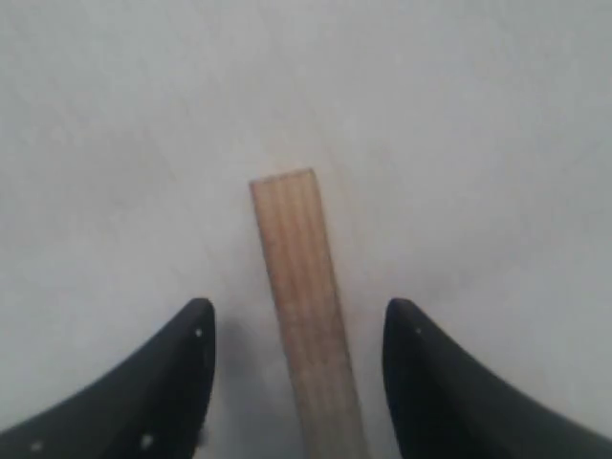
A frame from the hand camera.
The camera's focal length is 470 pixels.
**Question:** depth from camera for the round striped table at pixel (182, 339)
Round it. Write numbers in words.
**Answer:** No round striped table in this image.

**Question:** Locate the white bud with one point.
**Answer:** Not visible.

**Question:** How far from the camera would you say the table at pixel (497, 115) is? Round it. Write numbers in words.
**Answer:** Thirteen centimetres.

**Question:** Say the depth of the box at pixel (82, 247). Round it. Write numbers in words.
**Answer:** Not visible.

